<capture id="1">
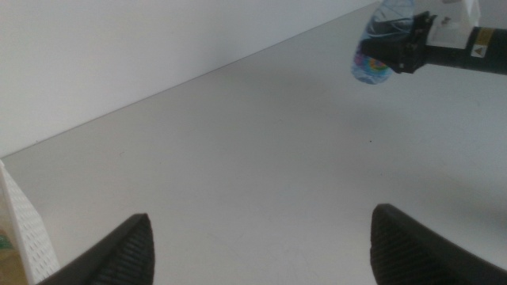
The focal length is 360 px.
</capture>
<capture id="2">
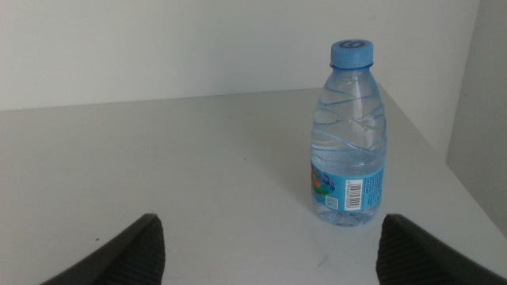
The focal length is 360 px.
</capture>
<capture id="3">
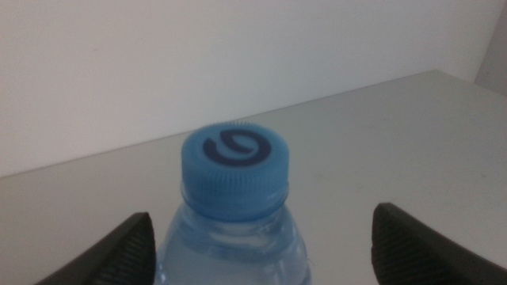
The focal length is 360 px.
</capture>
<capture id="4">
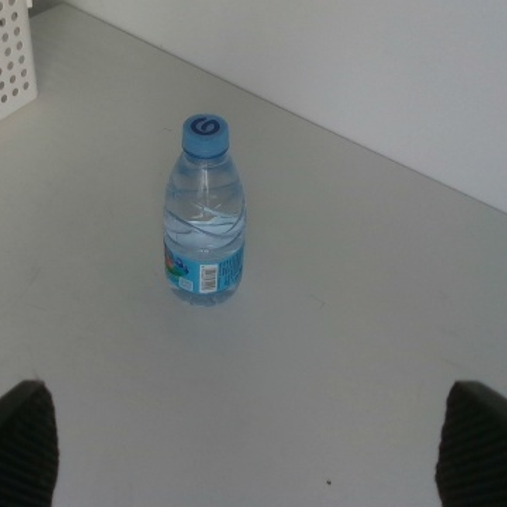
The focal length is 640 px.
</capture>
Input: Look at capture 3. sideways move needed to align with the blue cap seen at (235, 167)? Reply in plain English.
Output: Best guess: 2.2 cm to the left.
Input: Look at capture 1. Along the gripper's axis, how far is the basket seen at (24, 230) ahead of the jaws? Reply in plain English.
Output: 22.7 cm forward.
